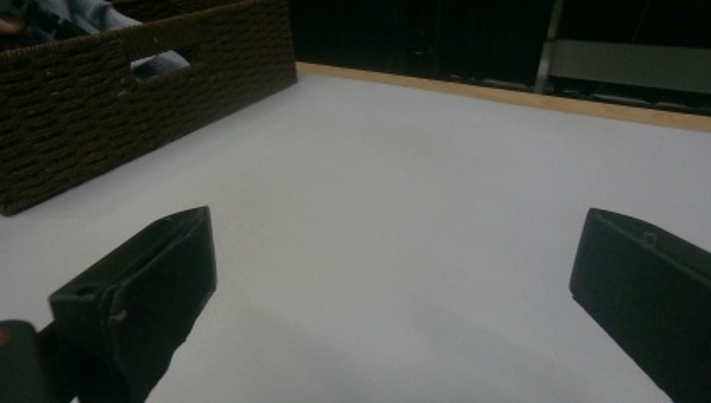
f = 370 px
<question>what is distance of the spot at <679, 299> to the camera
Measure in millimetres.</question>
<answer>67</answer>
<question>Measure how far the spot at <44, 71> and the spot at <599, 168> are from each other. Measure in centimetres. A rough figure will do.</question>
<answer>47</answer>
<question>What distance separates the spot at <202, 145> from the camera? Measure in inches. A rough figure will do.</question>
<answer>16</answer>
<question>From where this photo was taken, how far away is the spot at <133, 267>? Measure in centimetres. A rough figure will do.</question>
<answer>6</answer>
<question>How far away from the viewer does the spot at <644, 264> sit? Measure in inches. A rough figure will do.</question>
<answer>3</answer>
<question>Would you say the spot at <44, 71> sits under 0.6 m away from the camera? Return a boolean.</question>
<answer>True</answer>
